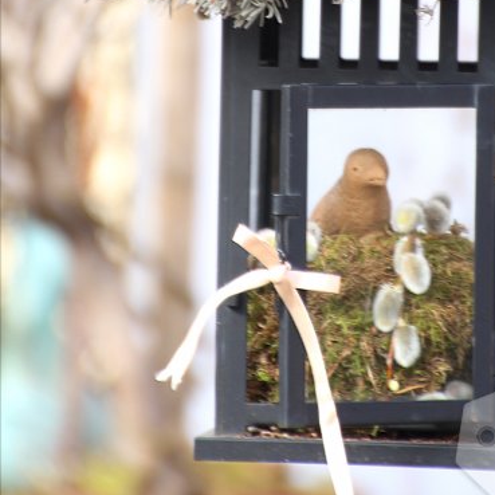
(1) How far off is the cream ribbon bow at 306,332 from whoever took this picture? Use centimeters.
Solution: 81.1 centimeters
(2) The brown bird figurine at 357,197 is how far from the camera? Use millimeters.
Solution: 843 millimeters
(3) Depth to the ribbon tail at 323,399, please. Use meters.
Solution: 0.802 meters
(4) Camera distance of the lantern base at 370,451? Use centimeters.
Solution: 82.4 centimeters
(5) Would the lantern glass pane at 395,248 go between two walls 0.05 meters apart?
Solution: no
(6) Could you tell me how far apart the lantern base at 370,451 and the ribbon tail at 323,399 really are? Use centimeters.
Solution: 4.1 centimeters
